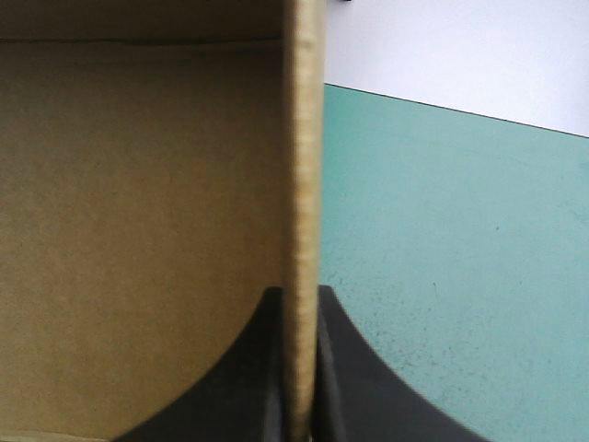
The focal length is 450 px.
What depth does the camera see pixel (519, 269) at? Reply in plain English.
I'd estimate 16.6 inches.
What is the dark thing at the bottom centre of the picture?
It appears to be the dark fingers of the gripper.
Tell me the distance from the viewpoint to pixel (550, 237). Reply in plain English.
Close to 17.2 inches.
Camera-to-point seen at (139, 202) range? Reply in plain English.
Roughly 7.0 inches from the viewpoint.
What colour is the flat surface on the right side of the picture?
It is a pale teal green.
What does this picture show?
A close-up from a gripper camera shows a flat tan panel with an upright edge on the left, a pale teal surface on the right, and dark gripper fingers at the bottom.
